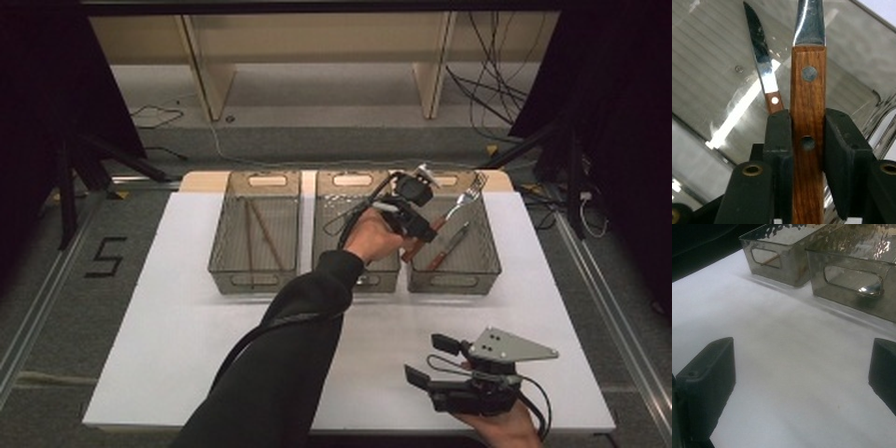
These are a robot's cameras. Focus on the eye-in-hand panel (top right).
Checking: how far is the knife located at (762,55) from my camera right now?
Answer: Roughly 0.247m.
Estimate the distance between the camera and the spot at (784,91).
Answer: Roughly 0.241m.
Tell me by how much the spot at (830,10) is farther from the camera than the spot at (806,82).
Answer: Roughly 0.131m.
